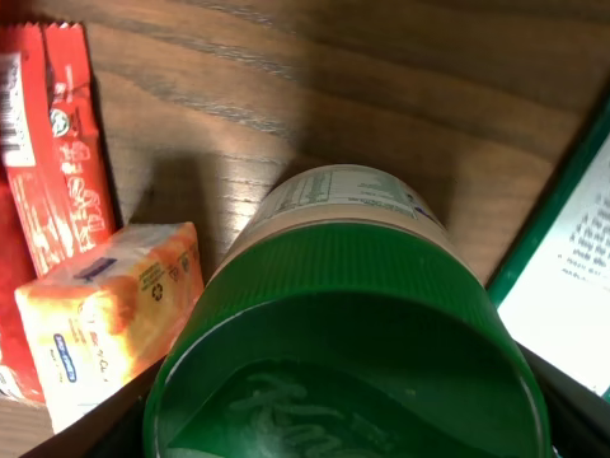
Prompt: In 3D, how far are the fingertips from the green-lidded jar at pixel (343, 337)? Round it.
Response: ~4 cm

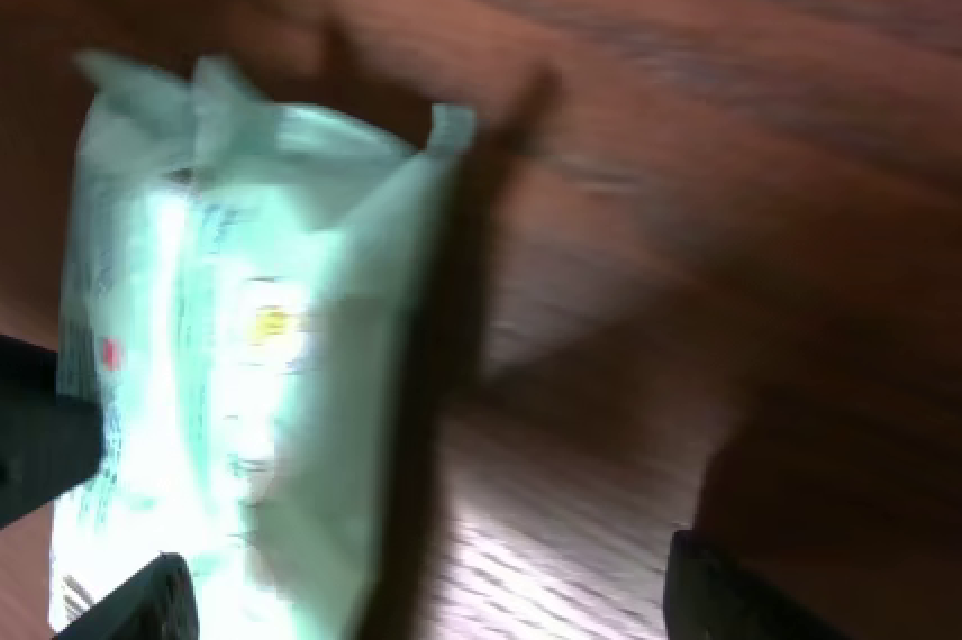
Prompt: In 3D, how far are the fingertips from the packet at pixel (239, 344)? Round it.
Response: ~4 cm

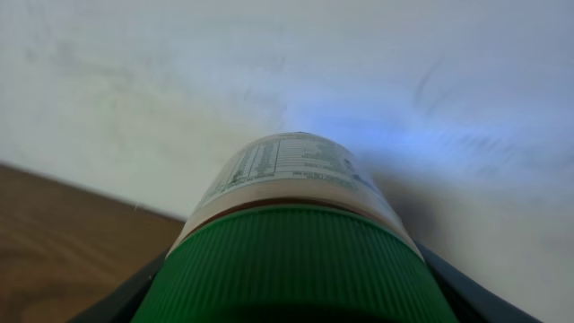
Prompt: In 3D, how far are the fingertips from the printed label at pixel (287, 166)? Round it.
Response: ~3 cm

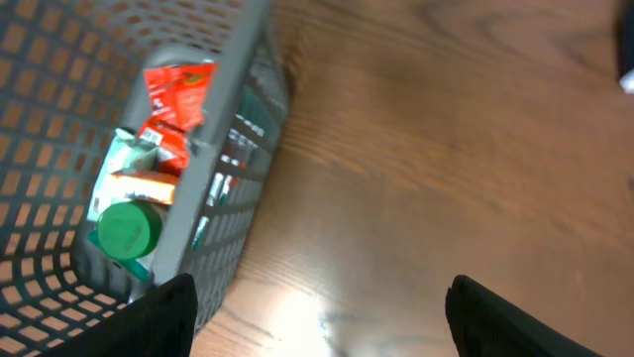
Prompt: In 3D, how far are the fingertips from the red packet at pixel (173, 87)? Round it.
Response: ~41 cm

